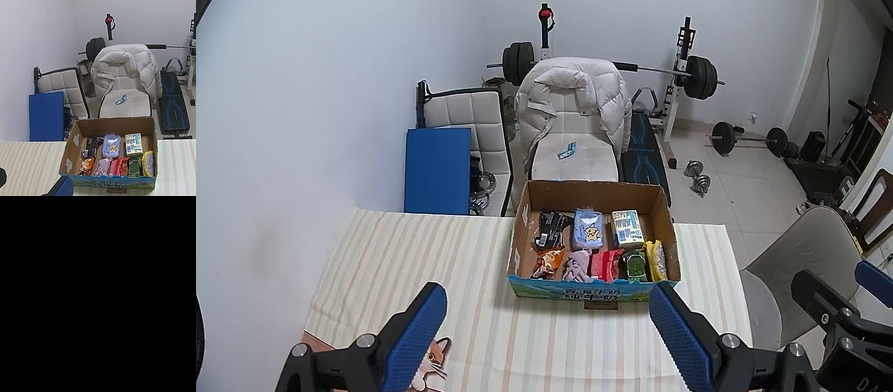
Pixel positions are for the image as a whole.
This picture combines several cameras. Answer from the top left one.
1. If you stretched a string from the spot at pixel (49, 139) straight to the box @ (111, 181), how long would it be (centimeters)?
Best guess: 80.1 centimeters.
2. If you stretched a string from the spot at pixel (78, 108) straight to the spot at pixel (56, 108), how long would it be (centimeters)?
Best guess: 19.3 centimeters.
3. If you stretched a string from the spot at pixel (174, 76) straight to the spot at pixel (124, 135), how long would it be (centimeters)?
Best guess: 185.9 centimeters.
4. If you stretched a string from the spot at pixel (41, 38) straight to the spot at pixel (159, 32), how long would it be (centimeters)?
Best guess: 157.2 centimeters.
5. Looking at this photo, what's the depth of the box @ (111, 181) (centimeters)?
About 49.8 centimeters.
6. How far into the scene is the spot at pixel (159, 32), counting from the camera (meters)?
Somewhere near 2.070 meters.
